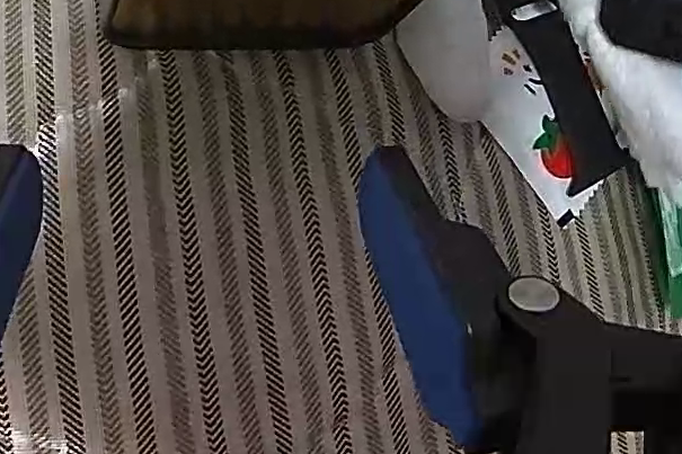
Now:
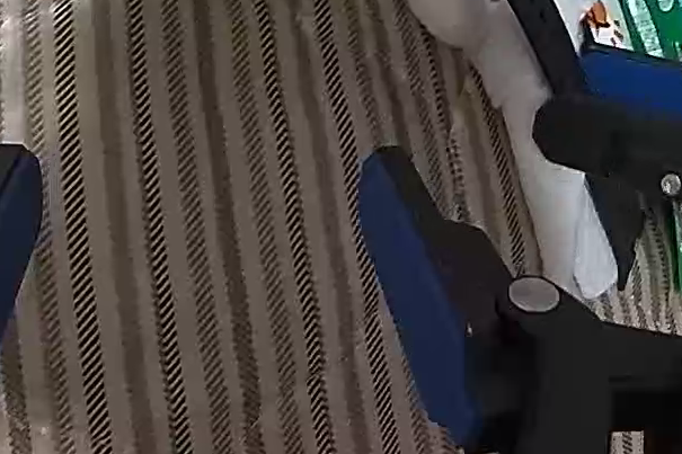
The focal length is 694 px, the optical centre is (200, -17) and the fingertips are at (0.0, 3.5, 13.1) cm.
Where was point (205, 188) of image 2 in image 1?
[241, 263]
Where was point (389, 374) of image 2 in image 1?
[405, 421]
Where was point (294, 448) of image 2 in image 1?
out of view
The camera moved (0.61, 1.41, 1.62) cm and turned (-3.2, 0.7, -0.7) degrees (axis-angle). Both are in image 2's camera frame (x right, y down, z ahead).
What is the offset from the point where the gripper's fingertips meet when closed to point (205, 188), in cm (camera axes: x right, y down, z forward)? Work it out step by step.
Match in image 1: (241, 263)
Lens distortion: too large to triangulate
Estimated depth ≈ 14.5 cm
Right of the camera = (x − centre x) × depth ÷ focal length = (205 − 200) × 14.5 ÷ 694 = 0.1 cm
Down from the camera = (y − centre y) × depth ÷ focal length = (188 − (-17)) × 14.5 ÷ 694 = 4.3 cm
From the fingertips = (right, down, depth) − fingertips = (0.1, 4.3, 14.5) − (0.0, 3.5, 13.1) = (0.1, 0.8, 1.4) cm
Would the fingertips close on that exact spot? maybe
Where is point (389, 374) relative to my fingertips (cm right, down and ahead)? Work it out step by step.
Match in image 1: (405, 421)
Lens distortion: too large to triangulate
Estimated depth ≈ 13.6 cm
Right of the camera ≈ 4.3 cm
Down from the camera ≈ 8.9 cm
From the fingertips = (right, down, depth) − fingertips = (4.3, 8.9, 13.6) − (0.0, 3.5, 13.1) = (4.3, 5.4, 0.5) cm
Would the fingertips close on that exact spot? no
